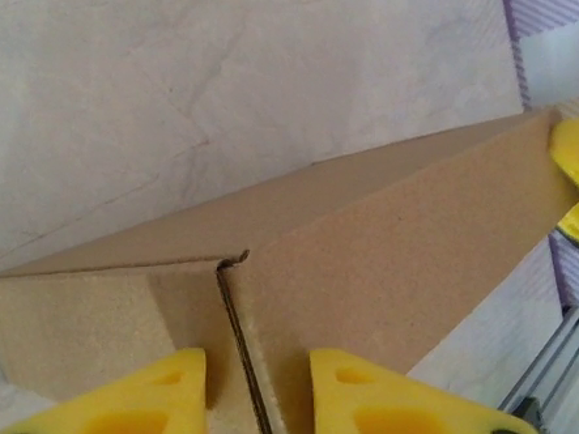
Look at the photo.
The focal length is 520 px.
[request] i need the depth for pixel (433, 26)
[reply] approx. 45.7 centimeters
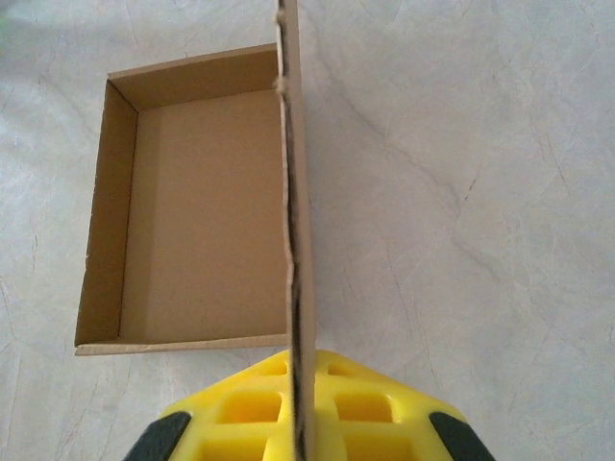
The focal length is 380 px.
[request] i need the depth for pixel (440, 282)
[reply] approx. 25.0 centimeters
